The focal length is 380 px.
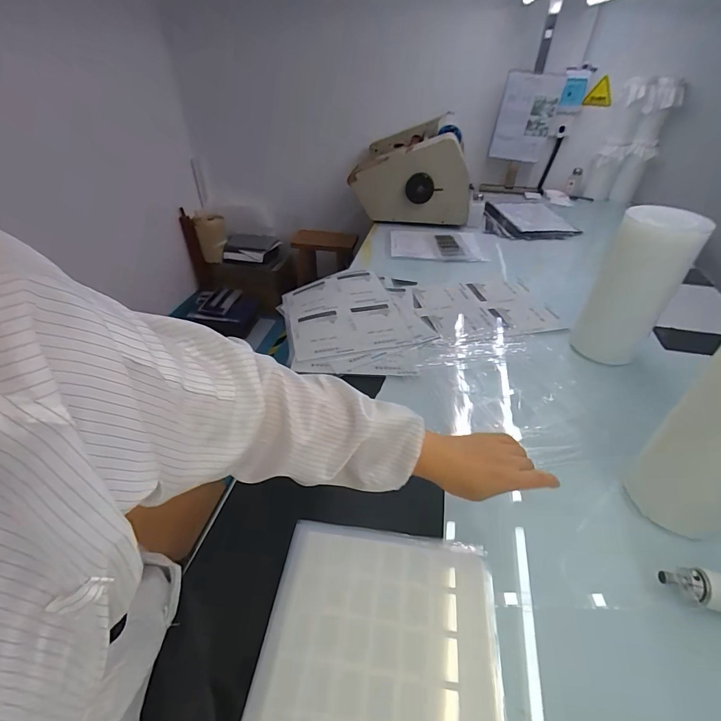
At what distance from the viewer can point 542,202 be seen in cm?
171.7

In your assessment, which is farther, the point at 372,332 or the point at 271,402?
the point at 372,332

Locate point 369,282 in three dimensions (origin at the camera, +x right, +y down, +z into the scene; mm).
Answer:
(27, -226, 1097)

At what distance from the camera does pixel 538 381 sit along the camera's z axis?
0.77 meters

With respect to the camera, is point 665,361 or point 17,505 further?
point 665,361

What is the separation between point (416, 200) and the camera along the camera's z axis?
4.546ft

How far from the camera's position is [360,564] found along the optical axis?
1.495 ft

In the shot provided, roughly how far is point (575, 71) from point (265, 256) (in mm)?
1736

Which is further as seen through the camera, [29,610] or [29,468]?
[29,610]

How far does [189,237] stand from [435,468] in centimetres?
238.1

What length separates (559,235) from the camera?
1453 mm

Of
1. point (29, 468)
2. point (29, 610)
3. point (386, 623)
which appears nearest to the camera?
point (29, 468)

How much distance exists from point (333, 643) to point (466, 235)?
4.550ft

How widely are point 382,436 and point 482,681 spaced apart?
25.9cm

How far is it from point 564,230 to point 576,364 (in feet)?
2.89

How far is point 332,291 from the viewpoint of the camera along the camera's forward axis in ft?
3.54

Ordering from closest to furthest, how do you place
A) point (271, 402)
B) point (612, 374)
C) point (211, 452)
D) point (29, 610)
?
point (29, 610)
point (211, 452)
point (271, 402)
point (612, 374)

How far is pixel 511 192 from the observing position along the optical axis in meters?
1.85

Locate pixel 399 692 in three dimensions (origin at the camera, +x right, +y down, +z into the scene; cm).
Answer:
(3.8, 32.1, 36.6)

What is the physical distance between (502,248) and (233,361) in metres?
1.42

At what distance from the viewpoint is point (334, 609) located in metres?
0.42

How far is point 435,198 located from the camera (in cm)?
136.0

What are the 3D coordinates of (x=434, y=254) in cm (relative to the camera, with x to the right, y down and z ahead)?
(24.8, -35.4, 126.8)
